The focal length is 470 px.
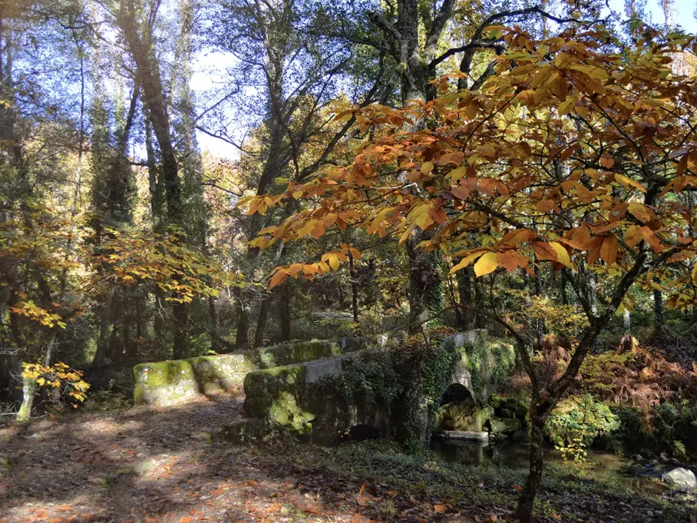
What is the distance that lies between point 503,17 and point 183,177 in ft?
32.1

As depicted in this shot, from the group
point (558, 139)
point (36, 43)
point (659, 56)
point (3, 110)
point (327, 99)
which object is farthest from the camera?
point (327, 99)

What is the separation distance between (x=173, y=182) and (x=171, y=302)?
12.2 feet

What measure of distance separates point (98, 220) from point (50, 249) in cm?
323

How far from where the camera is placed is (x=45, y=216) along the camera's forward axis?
8.93 m

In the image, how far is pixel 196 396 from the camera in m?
9.22

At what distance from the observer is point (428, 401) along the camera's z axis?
907 cm

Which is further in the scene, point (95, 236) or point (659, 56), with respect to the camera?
point (95, 236)

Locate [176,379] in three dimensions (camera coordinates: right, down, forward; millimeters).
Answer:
(-3334, 2288, 9139)

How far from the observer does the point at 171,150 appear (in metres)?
13.3

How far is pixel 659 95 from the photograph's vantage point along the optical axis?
9.83 feet

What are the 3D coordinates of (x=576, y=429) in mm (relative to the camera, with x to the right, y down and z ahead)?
(5577, 4117, 11435)

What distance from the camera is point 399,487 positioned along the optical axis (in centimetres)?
542

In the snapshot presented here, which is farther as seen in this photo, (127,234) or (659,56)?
(127,234)

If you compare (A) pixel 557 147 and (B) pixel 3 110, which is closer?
(A) pixel 557 147

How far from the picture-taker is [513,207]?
3.16 m

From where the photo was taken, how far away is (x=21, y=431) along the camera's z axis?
22.0ft

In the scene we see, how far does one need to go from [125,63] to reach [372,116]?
1319 cm

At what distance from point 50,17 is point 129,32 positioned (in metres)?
1.73

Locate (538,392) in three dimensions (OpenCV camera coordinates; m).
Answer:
(1.50, 1.03, 3.69)

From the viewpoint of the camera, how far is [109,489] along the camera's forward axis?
201 inches

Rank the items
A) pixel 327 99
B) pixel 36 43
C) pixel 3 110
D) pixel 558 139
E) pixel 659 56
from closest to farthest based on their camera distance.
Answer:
1. pixel 659 56
2. pixel 558 139
3. pixel 36 43
4. pixel 3 110
5. pixel 327 99

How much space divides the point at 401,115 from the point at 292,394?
5810 millimetres
